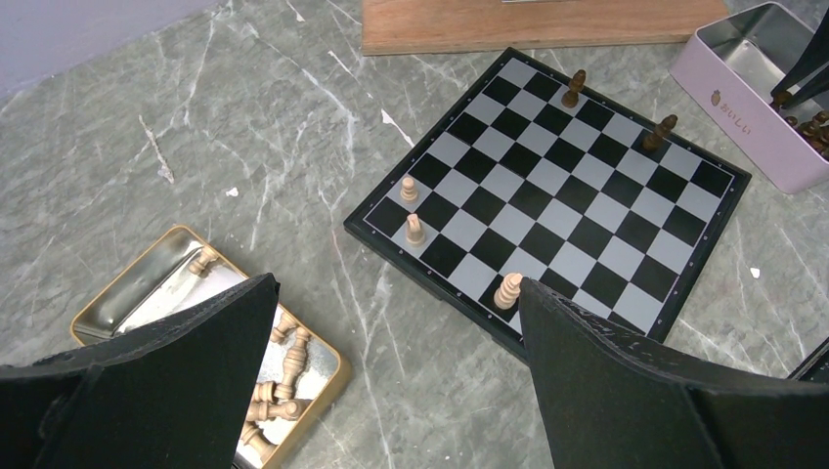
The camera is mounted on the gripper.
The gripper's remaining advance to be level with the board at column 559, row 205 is 8 in.
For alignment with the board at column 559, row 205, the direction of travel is right.
